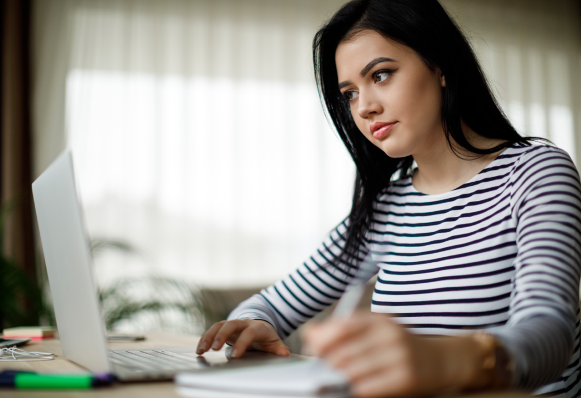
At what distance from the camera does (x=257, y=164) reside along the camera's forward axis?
9.59ft

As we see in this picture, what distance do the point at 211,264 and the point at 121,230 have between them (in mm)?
550

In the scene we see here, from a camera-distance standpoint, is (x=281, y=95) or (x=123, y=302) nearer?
(x=123, y=302)

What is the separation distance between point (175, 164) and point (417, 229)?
2018mm

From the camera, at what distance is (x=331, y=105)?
120 cm

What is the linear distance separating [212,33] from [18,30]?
1059 millimetres

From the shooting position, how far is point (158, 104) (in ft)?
9.04

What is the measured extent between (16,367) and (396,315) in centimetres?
67

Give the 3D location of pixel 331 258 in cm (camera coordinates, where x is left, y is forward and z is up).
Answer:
(-10, 112, -14)

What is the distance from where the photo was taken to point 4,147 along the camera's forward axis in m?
2.39

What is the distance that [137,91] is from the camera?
8.95 ft

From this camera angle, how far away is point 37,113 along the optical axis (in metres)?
2.53

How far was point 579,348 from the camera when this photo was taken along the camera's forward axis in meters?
0.83

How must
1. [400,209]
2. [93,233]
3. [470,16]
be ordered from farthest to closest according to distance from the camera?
[470,16] > [93,233] > [400,209]

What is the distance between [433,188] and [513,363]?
2.04ft

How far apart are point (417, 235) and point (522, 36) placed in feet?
10.9

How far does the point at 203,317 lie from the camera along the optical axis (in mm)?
2330

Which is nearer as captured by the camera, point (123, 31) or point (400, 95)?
point (400, 95)

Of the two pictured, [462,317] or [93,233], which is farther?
[93,233]

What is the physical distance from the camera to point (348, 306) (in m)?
0.39

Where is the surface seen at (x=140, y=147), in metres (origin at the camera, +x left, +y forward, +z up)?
(0.87, 2.70, 0.30)

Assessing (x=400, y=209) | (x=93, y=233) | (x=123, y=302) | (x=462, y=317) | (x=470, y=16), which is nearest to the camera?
(x=462, y=317)

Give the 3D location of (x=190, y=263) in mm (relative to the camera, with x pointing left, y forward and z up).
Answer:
(590, 2740, -381)
